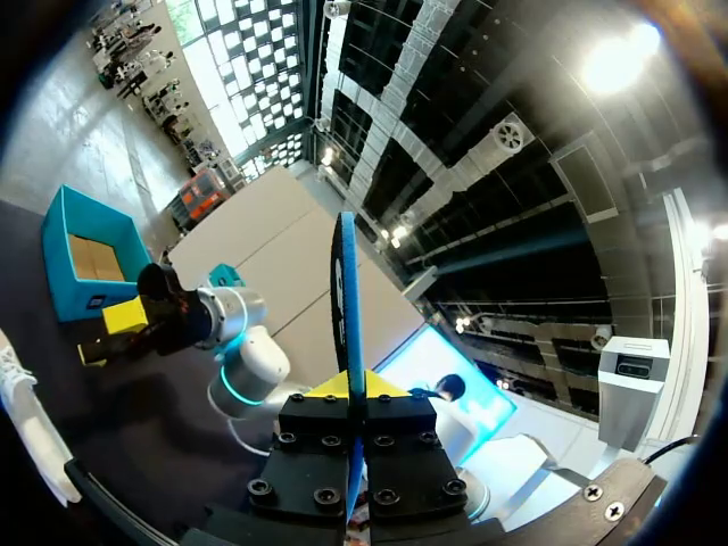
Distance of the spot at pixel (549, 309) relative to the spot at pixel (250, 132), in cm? about 941.4 centimetres
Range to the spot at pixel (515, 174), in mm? about 3438 millimetres
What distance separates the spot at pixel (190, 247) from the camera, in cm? about 211.2 centimetres
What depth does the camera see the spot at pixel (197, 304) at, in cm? about 27.1 centimetres
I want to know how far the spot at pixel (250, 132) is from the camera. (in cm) about 574.6 centimetres
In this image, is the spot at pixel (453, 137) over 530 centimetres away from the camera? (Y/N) N
